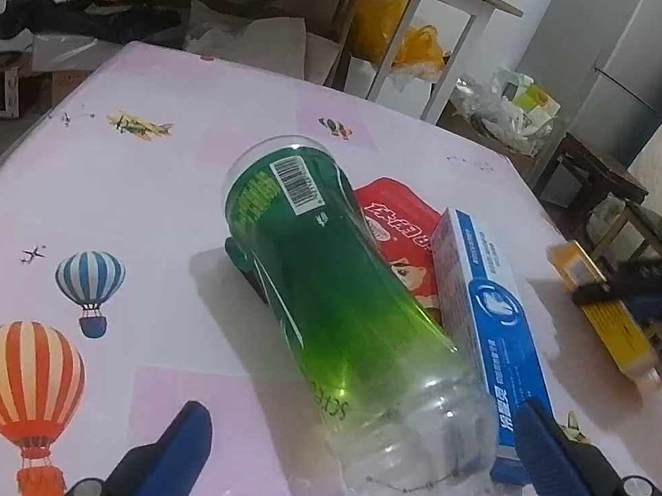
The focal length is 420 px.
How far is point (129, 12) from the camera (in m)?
0.713
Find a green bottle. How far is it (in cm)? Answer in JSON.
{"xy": [409, 415], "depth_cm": 13.9}
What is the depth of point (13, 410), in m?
0.128
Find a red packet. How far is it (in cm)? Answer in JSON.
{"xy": [401, 222], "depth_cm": 35.0}
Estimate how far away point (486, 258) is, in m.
0.285
